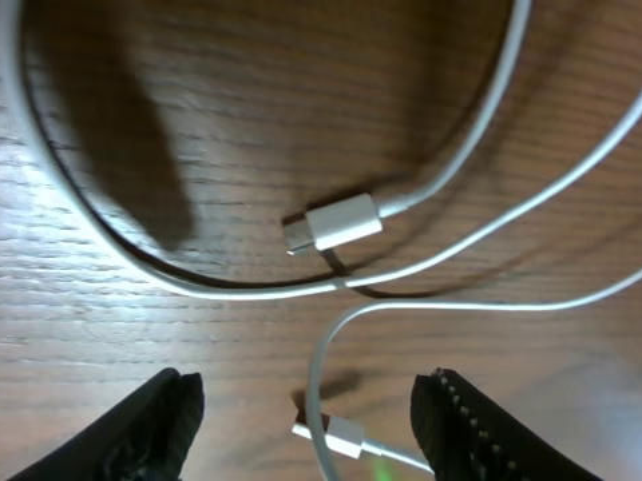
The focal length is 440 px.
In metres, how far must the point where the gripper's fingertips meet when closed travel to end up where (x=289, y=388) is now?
0.07

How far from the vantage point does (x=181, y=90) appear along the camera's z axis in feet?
0.27

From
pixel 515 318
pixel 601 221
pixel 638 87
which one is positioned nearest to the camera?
pixel 638 87

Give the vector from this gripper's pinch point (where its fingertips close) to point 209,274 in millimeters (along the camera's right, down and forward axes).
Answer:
(-25, -25, 17)

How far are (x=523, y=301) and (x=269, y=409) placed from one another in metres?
0.11

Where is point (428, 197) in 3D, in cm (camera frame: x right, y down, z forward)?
(2.9, -1.2, 11.8)

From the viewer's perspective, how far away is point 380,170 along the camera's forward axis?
10.8 centimetres

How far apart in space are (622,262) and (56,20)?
19.8 cm

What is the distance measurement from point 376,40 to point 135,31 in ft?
0.15

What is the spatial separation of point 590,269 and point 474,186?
3.24 inches

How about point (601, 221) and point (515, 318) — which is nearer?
point (601, 221)

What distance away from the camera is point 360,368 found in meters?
0.16

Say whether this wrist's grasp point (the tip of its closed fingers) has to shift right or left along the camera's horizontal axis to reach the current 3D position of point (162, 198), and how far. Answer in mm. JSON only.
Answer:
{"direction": "left", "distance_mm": 31}

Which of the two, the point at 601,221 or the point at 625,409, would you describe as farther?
the point at 625,409

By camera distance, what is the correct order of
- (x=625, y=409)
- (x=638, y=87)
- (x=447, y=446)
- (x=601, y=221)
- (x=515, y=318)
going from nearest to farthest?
(x=447, y=446) → (x=638, y=87) → (x=601, y=221) → (x=515, y=318) → (x=625, y=409)

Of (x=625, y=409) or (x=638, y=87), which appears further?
(x=625, y=409)

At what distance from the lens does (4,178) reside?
0.265 feet

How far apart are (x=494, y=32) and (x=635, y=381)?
27.1 cm

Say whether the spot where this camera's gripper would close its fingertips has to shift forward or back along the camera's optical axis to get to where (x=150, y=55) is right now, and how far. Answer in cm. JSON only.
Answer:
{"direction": "back", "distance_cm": 1.9}

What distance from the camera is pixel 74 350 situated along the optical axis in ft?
0.37

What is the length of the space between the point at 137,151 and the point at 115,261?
0.03 meters

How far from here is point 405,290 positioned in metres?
0.14

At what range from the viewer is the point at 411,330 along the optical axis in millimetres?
157

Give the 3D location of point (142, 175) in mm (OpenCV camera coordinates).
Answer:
(-37, -13, 89)

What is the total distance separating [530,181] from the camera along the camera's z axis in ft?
0.42

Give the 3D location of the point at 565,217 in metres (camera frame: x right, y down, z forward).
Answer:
(0.079, -0.008, 0.143)

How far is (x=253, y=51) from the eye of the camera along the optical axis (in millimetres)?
81
